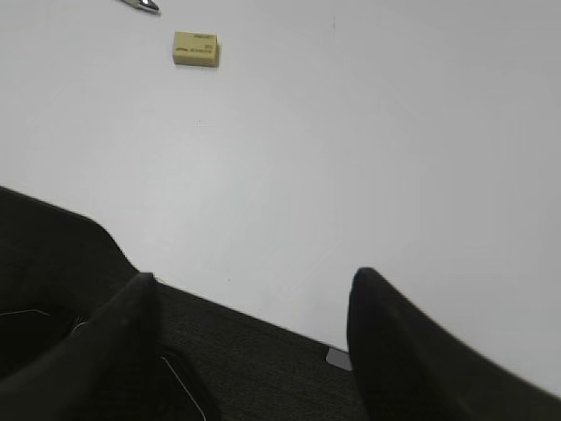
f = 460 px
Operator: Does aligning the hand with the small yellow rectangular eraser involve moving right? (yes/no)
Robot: no
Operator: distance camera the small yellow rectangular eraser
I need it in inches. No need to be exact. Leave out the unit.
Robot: 13
